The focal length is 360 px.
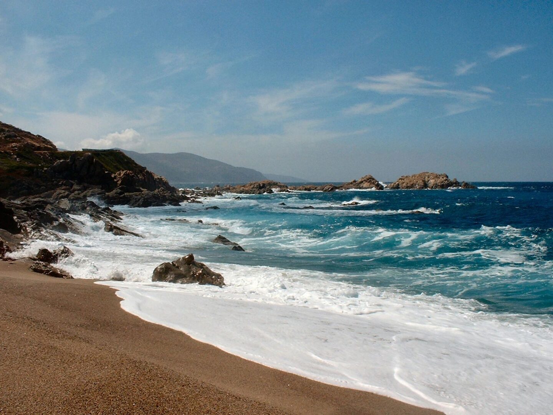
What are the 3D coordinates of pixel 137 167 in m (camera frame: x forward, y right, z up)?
(77.50, -29.90, 8.54)

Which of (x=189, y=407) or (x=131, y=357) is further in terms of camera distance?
(x=131, y=357)

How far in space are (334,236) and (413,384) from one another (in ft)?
62.4

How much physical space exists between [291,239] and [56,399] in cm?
2073

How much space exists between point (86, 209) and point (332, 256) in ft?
67.1

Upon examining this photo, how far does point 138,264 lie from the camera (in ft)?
41.9

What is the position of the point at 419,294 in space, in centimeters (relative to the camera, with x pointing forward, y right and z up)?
(1109, 440, -268)

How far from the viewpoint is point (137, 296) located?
304 inches

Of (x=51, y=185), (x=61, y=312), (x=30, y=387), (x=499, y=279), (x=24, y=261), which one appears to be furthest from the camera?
(x=51, y=185)

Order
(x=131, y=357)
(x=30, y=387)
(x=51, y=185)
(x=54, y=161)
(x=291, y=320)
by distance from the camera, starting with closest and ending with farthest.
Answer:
(x=30, y=387)
(x=131, y=357)
(x=291, y=320)
(x=51, y=185)
(x=54, y=161)

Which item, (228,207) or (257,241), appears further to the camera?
(228,207)

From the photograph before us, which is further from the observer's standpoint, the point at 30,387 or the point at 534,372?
the point at 534,372

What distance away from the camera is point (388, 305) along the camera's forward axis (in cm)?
942

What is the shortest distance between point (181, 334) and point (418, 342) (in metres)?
4.36

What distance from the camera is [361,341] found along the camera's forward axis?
6438 mm

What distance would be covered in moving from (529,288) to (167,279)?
11947mm

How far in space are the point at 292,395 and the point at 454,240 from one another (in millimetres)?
20223

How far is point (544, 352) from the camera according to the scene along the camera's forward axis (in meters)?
6.98

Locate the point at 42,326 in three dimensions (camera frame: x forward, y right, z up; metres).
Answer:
(4.79, -3.10, -1.58)

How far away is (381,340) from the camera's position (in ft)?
21.9

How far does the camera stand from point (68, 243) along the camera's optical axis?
15.7 meters

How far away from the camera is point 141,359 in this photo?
4.25m

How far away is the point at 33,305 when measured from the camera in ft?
18.6
